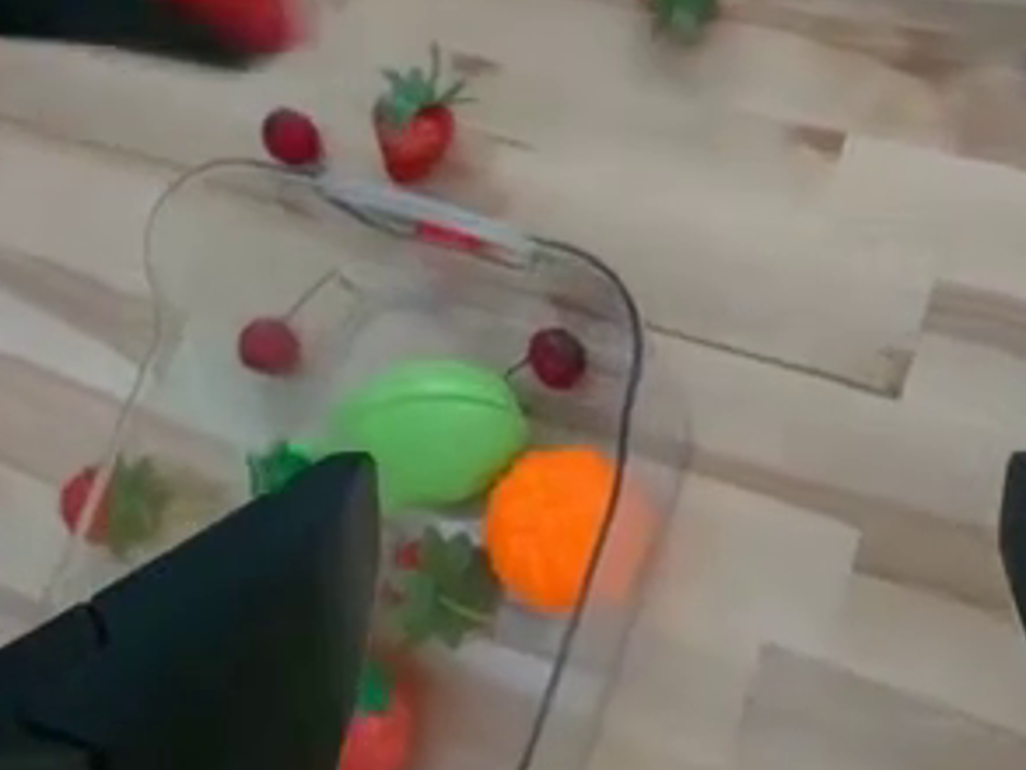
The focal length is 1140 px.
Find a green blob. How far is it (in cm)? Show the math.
Position in the image: (428, 418)
Endpoints: (382, 376), (485, 486)
Size in the image = √((485 - 382)² + (486 - 376)²) = 151 px
Real size ≈ 5.0 cm
Depth = focal length × real size / size in the image = 1140 × 5.0 / 151 = 37.7 cm
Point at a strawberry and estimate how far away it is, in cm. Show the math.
Position in the image: (414, 120)
Endpoints: (396, 70), (440, 158)
Size in the image = √((440 - 396)² + (158 - 70)²) = 98 px
Real size ≈ 3.8 cm
Depth = focal length × real size / size in the image = 1140 × 3.8 / 98 = 44.2 cm
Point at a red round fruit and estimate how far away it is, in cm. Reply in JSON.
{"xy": [264, 341], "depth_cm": 43.6}
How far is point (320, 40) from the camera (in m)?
0.483
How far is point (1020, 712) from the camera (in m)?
0.343
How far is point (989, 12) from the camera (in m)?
0.400
